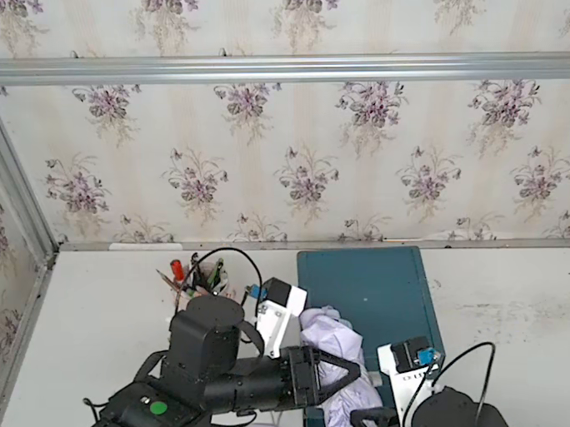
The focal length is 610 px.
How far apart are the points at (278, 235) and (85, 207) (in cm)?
38.4
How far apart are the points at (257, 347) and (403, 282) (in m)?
0.346
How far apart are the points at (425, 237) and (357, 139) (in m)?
0.285
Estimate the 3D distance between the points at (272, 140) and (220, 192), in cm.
15.8
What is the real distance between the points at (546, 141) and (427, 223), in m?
0.270
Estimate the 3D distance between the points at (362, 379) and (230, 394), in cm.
16.1
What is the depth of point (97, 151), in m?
1.100
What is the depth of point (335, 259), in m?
0.902
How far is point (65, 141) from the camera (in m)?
1.078
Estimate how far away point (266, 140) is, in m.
1.096
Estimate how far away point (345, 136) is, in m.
1.097
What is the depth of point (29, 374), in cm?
105.4
